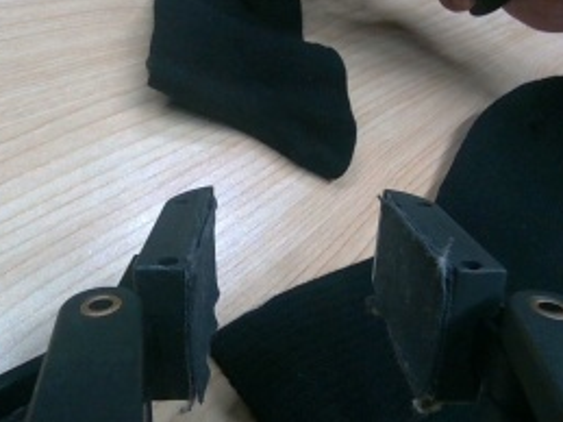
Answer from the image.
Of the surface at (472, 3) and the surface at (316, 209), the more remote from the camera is the surface at (472, 3).
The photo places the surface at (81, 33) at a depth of 21 cm.
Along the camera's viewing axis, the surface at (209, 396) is 13 cm out.
